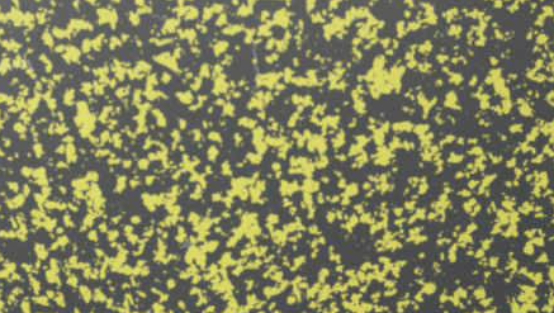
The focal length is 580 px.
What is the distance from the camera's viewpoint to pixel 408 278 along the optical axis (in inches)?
5.43

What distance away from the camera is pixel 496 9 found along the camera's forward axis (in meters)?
0.131

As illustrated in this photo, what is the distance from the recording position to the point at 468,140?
135 mm

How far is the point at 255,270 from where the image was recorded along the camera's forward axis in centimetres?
13.2

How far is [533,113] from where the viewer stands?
13.6 centimetres

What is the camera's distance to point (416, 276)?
5.43 inches

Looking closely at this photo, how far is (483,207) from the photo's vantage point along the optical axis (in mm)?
138
